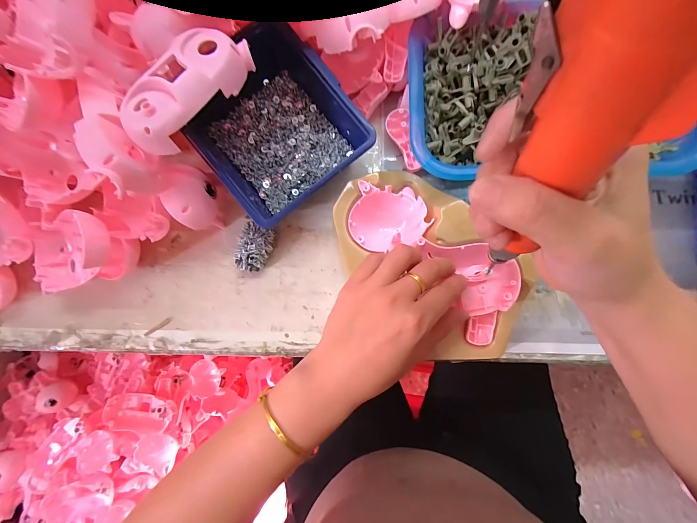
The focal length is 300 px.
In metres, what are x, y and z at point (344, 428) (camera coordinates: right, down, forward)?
(-0.006, 0.265, 0.476)

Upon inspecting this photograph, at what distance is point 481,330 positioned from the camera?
10.78 inches

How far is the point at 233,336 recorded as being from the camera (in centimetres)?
31.8

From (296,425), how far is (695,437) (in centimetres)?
23.6

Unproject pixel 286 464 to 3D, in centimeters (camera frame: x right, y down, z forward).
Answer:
(-4.3, 14.2, 21.0)

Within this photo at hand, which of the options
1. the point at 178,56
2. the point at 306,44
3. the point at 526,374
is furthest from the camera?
the point at 526,374

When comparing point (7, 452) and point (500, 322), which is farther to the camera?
point (7, 452)

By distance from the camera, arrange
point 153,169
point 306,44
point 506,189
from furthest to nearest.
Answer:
1. point 306,44
2. point 153,169
3. point 506,189

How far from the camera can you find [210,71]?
0.227 m

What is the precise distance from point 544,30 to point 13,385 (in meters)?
1.016

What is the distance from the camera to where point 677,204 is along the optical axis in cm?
30.3

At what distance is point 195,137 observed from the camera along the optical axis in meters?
0.276

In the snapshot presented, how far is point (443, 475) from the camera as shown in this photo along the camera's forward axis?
0.307 m

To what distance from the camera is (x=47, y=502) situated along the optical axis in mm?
551

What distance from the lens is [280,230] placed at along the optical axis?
0.333 metres

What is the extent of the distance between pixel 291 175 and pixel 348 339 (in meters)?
0.194

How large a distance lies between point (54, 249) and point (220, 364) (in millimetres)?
440

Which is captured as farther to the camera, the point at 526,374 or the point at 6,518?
the point at 6,518

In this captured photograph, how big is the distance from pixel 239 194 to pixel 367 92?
0.177 m

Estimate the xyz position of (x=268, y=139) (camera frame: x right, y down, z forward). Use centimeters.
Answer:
(-8.7, -13.3, 32.7)

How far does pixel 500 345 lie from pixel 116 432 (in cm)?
68.5

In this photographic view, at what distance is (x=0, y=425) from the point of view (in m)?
0.703

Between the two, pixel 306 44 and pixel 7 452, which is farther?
pixel 7 452
